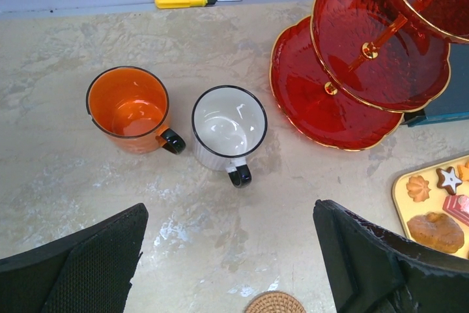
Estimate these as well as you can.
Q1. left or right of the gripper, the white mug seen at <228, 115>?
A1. left

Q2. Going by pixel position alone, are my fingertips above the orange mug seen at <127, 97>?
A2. No.

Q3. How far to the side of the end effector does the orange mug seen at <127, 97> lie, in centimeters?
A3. 15.6 centimeters left, more or less.

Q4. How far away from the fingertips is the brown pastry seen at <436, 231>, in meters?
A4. Close to 0.423 meters.

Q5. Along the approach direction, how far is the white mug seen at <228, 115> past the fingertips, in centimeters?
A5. I'd say 23.2 centimeters.

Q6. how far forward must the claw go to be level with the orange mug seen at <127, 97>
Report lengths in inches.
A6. The orange mug seen at <127, 97>: 9.1 inches.

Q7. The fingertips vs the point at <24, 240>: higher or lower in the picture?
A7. In the picture, the fingertips appear higher than the point at <24, 240>.

